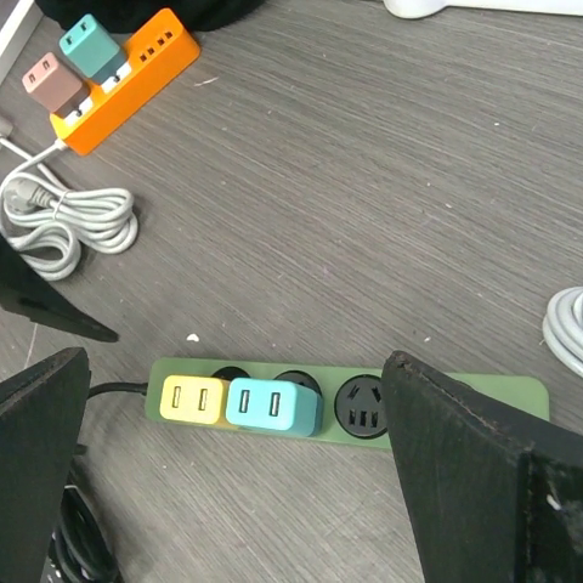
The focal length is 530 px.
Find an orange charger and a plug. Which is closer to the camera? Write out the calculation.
Orange charger: pixel (163, 49), depth ≈ 47.4 cm
Plug: pixel (271, 406), depth ≈ 27.6 cm
Compare the depths: 27.6 < 47.4
Closer: plug
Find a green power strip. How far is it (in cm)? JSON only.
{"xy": [521, 391], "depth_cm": 28.7}
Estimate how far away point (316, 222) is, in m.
0.38
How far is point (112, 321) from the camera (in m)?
0.44
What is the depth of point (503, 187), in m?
0.33
